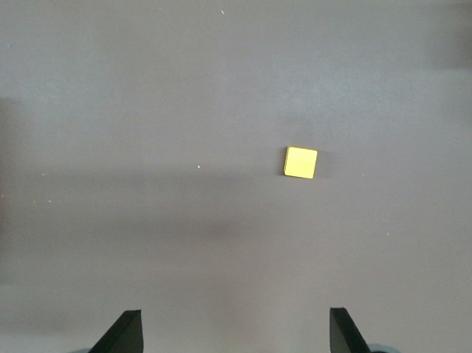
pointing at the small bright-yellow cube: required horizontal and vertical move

Right: 88 millimetres, up: 77 millimetres

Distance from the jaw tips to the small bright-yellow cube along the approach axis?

397 millimetres

